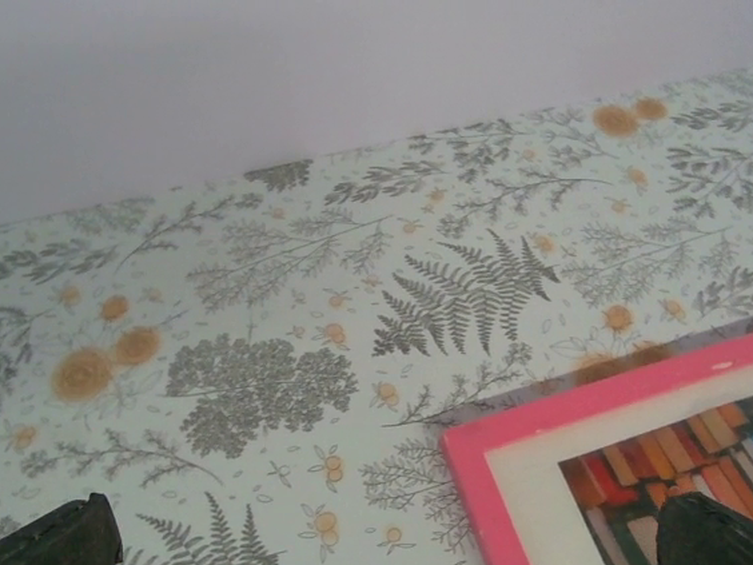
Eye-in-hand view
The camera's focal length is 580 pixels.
- What side-to-side motion aligns the claw with the pink frame rail at (541, 417), in millimetres? Roughly is fine. Answer in JSON. Positive means left.
- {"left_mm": -104}
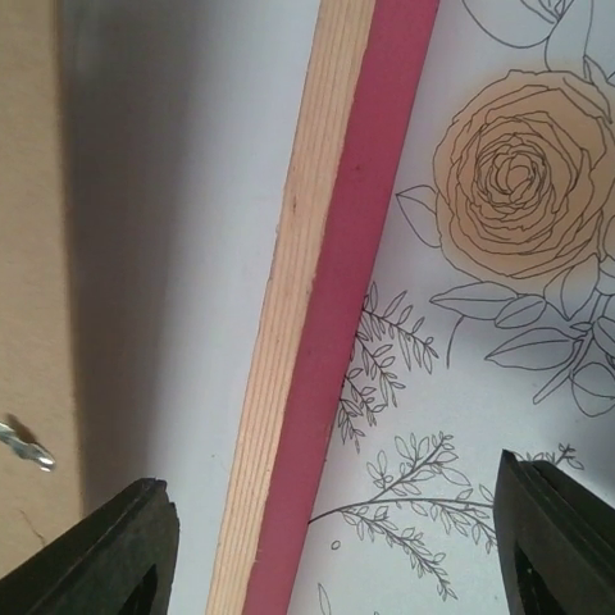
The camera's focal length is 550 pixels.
- What side-to-side motion aligns the claw with the small metal clip at (28, 449), in millimetres? Roughly is fine. Answer in JSON. Count left as positive.
- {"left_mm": 98}
